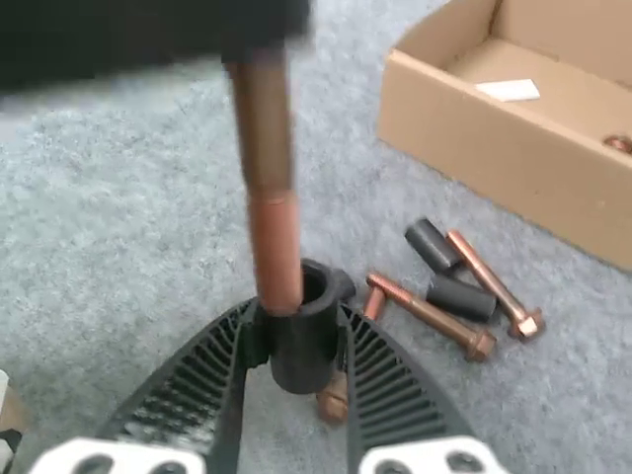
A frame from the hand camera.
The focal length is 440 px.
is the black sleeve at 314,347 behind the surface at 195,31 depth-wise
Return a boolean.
true

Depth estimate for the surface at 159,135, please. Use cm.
around 32.2 centimeters

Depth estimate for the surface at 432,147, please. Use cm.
around 29.8 centimeters

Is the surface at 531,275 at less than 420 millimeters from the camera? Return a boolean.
true

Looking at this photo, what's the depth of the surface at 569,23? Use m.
around 0.357 meters

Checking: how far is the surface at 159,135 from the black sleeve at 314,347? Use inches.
around 10.1 inches

